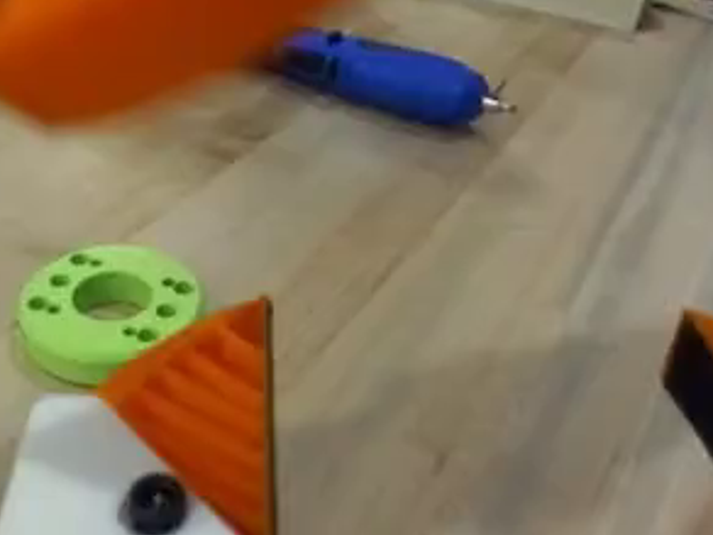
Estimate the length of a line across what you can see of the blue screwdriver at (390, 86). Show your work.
Physical span ≈ 4.5 cm
Edge pixels: (384, 111), (400, 47)
Apparent span = √((400 − 384)² + (111 − 47)²) = 66 px
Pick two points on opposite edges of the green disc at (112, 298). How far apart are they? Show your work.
Physical span ≈ 8.8 cm
Edge pixels: (27, 354), (172, 259)
Apparent span = √((172 − 27)² + (354 − 259)²) = 173 px
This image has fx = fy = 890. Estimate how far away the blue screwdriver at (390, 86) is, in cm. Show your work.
Distance from the camera = focal length × physical span / apparent span = 890 × 4.5 / 66 = 60.7 cm
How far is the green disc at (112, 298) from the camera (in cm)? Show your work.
Distance from the camera = focal length × physical span / apparent span = 890 × 8.8 / 173 = 45.3 cm
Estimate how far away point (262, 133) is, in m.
0.615
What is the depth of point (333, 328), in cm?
45.2
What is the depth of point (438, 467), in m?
0.383
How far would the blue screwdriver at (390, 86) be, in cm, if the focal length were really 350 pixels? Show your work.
Distance from the camera = focal length × physical span / apparent span = 350 × 4.5 / 66 = 23.9 cm
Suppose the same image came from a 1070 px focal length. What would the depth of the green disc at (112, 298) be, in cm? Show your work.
Distance from the camera = focal length × physical span / apparent span = 1070 × 8.8 / 173 = 54.4 cm
